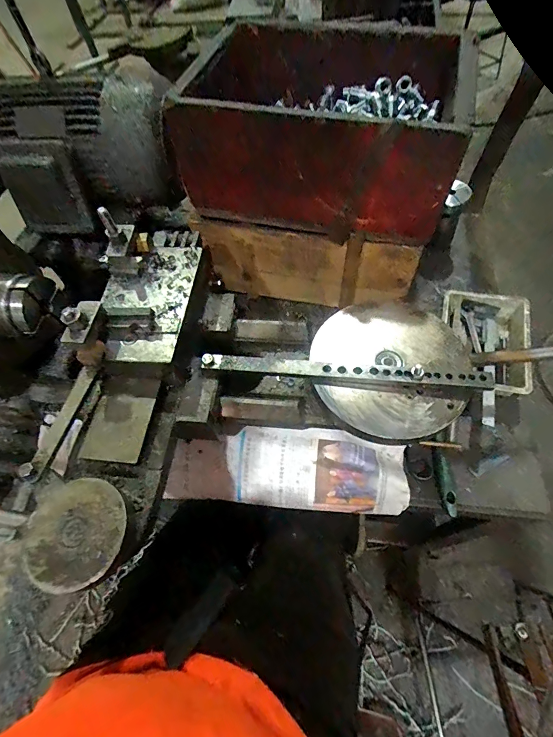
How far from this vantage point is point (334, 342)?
0.466 meters

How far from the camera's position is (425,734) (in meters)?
0.898

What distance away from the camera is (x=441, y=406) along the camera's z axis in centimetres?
42.2

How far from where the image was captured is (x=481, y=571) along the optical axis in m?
1.030

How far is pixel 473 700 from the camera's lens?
3.004ft

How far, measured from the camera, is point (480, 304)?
630 mm

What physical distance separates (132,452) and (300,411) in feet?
0.641

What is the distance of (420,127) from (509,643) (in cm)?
63.7

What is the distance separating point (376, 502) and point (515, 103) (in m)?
0.719

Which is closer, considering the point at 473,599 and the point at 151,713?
the point at 151,713

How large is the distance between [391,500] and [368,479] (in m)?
0.044

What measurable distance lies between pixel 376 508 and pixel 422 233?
37.9 cm

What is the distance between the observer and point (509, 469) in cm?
51.1

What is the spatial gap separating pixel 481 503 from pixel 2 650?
135.7 centimetres

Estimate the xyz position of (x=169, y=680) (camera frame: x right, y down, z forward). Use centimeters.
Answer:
(-10.1, 29.4, 35.1)

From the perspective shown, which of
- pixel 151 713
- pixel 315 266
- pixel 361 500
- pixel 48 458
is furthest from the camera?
pixel 315 266

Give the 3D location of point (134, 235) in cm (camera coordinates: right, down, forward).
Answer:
(-17.9, -16.8, 47.1)

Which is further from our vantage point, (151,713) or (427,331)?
(427,331)

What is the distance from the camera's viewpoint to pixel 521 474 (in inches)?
19.89

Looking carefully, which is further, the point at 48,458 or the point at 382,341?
the point at 382,341

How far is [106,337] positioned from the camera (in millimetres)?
423

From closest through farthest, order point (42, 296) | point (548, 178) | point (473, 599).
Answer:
1. point (42, 296)
2. point (473, 599)
3. point (548, 178)

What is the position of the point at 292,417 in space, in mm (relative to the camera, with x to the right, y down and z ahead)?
(20, 60, 454)
